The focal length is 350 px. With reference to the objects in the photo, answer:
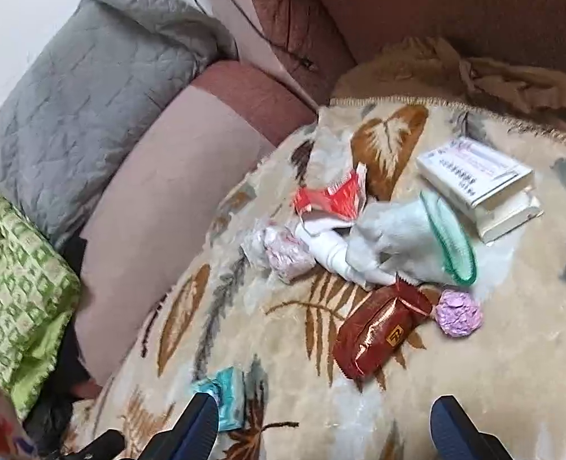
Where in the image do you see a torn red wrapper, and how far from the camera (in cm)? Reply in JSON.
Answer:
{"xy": [332, 199], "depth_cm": 33.6}

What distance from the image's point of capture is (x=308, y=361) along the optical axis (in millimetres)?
256

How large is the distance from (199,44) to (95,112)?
250 millimetres

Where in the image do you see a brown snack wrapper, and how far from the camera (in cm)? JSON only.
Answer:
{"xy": [377, 332], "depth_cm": 19.9}

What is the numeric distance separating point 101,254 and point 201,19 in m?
0.501

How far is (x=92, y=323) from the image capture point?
601mm

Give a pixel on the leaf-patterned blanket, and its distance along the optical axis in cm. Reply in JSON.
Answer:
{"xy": [527, 368], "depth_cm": 13.5}

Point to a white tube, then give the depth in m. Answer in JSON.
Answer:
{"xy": [329, 250], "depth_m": 0.288}

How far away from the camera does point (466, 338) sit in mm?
175

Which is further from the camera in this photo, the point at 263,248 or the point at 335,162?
the point at 335,162

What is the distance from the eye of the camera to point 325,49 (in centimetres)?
59.9

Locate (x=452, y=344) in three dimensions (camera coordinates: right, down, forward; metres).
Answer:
(0.101, 0.065, 0.180)

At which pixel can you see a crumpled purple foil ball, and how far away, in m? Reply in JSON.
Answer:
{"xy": [459, 313], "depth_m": 0.174}

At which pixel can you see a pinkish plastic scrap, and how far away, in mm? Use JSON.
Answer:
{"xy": [281, 255], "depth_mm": 307}

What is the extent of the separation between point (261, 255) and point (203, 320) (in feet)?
0.509

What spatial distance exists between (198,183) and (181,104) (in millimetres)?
186

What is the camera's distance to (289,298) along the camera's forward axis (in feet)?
1.007

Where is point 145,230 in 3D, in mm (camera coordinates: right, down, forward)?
(-251, -8, 603)

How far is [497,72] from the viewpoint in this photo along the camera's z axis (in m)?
0.271

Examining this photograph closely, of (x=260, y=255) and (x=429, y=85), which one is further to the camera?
(x=429, y=85)

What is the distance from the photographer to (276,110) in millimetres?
617

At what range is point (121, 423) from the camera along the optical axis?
17.32 inches
